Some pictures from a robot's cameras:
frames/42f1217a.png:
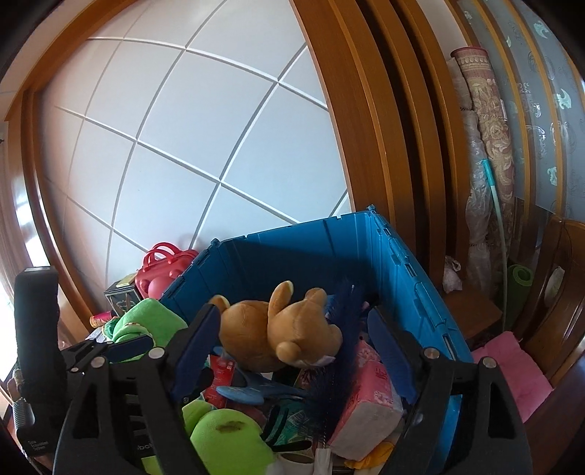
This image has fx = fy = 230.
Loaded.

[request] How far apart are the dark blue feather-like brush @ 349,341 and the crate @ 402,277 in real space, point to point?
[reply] 0.133 meters
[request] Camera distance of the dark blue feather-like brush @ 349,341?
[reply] Approximately 0.319 meters.
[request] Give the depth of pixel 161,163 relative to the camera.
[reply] It's 0.724 meters away.
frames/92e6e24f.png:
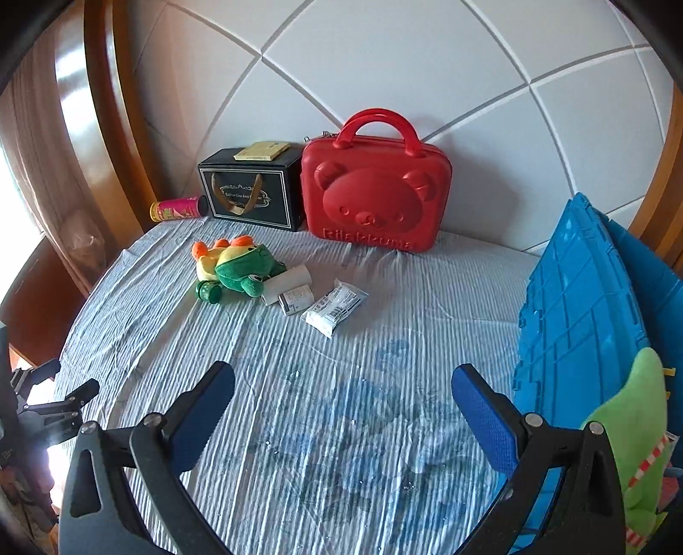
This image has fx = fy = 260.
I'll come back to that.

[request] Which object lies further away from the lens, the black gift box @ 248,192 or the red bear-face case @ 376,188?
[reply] Farther: the black gift box
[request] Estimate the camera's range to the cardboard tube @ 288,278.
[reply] Somewhere near 0.493 meters.
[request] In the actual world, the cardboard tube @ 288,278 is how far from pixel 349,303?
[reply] 0.125 meters or so.
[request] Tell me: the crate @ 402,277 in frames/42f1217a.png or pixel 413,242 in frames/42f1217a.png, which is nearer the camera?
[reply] The crate @ 402,277 in frames/42f1217a.png is closest.
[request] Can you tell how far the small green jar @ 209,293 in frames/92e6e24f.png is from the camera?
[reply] It's about 0.480 meters away.
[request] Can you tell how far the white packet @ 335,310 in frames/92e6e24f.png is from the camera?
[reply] 0.467 meters from the camera.
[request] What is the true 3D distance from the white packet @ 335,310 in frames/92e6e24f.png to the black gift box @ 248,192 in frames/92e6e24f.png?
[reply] That's roughly 0.371 meters.
